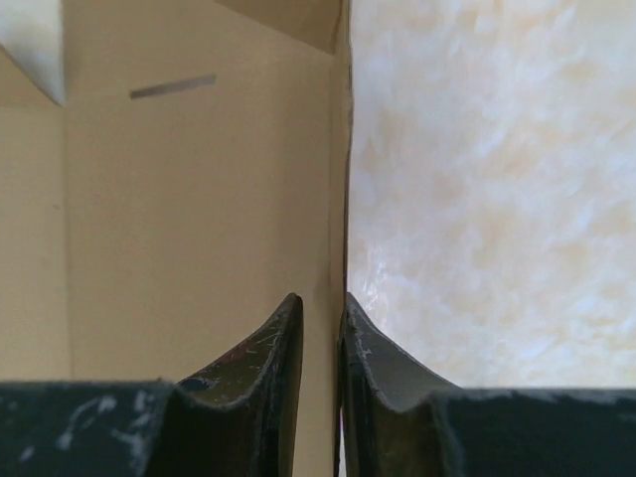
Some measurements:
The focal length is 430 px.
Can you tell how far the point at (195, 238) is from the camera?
Approximately 26.1 cm
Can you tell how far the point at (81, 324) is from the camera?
Approximately 25.4 cm
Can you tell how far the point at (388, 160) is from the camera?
Approximately 26.7 cm
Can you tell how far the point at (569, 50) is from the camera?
Approximately 27.2 cm
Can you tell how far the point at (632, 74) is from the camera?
Approximately 27.6 cm
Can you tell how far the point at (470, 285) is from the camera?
Approximately 27.7 cm
